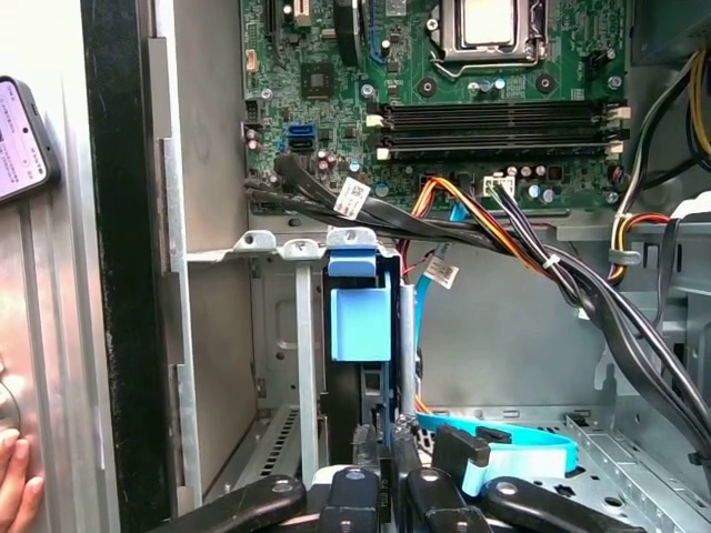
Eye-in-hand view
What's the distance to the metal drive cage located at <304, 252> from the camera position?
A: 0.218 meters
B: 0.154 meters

B

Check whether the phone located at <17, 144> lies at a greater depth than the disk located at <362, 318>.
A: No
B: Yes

B

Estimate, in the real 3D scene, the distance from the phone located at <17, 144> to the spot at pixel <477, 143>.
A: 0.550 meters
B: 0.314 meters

B

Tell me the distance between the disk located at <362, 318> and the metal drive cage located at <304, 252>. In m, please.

0.031 meters

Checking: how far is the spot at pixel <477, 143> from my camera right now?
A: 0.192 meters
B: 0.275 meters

B

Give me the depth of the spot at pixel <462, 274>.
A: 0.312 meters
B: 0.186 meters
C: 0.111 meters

A

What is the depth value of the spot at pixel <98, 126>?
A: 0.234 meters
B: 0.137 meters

B

